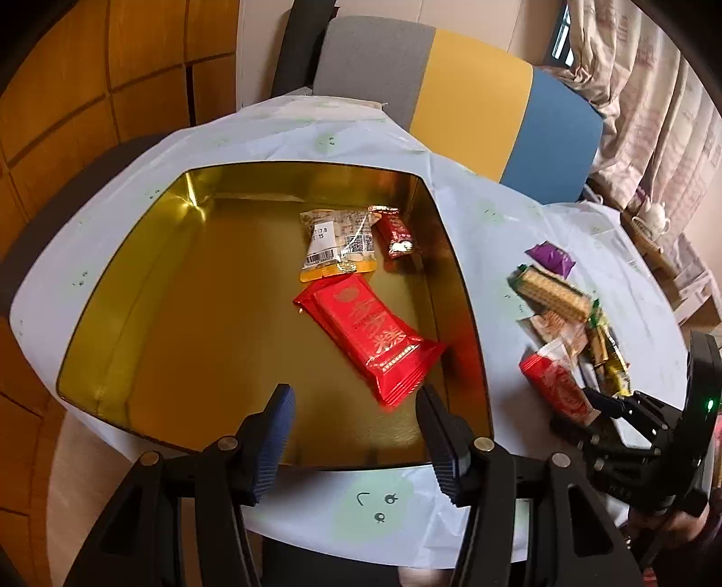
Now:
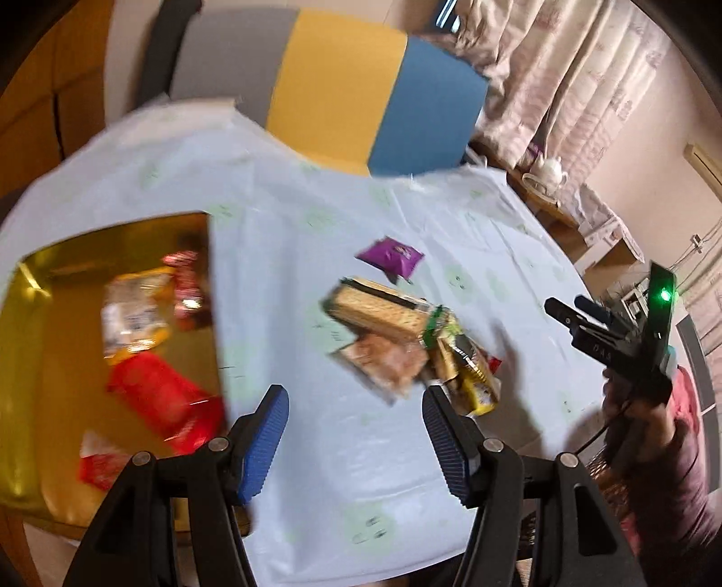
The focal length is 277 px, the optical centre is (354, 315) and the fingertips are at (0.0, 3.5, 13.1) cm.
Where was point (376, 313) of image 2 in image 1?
[556, 293]
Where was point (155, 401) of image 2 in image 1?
[371, 323]
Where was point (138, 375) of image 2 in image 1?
[353, 293]
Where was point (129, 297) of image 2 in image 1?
[348, 219]
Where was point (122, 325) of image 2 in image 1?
[337, 243]
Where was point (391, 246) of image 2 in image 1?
[553, 249]
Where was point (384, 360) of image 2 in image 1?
[560, 333]
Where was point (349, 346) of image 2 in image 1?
[532, 317]
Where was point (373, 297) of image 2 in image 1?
[550, 281]
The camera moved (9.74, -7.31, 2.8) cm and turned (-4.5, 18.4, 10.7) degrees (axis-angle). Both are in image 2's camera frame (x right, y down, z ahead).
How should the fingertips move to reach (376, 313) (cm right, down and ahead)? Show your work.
In image 1: (556, 293)
Lens distortion: too large to triangulate
Depth: about 25.7 cm
Right of the camera = (x - centre x) * depth / focal length = (376 - 354) * 25.7 / 277 = 2.0 cm
Down from the camera = (y - centre y) * depth / focal length = (313 - 315) * 25.7 / 277 = -0.2 cm
From the fingertips = (right, down, depth) - fingertips = (2.0, -0.2, 25.7) - (0.0, 3.5, 13.1) = (2.0, -3.7, 12.6) cm
Between the fingers? no
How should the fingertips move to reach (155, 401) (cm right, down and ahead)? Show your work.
In image 1: (371, 323)
Lens distortion: too large to triangulate
Depth: about 16.3 cm
Right of the camera: about -15.1 cm
Down from the camera: about 6.5 cm
From the fingertips = (right, down, depth) - fingertips = (-15.1, 6.5, 16.3) - (0.0, 3.5, 13.1) = (-15.1, 3.0, 3.2) cm
Between the fingers? no
